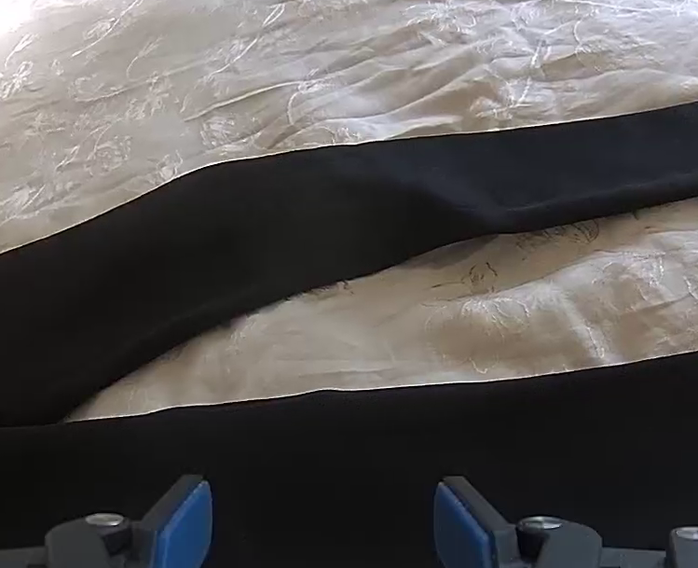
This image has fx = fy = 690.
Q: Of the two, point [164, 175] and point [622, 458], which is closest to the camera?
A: point [622, 458]
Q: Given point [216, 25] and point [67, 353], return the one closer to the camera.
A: point [67, 353]
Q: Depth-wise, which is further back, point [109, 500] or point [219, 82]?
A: point [219, 82]
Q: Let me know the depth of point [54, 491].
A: 15.4 inches
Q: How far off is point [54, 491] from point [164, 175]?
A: 10.9 inches
